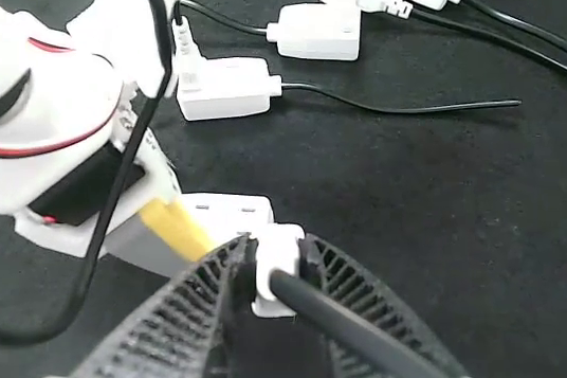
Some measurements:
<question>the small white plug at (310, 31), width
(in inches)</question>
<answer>1.2 inches</answer>
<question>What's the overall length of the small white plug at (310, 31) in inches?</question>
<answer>2.1 inches</answer>
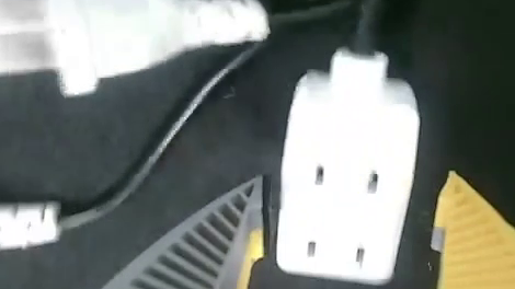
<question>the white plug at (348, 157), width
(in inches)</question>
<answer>1.1 inches</answer>
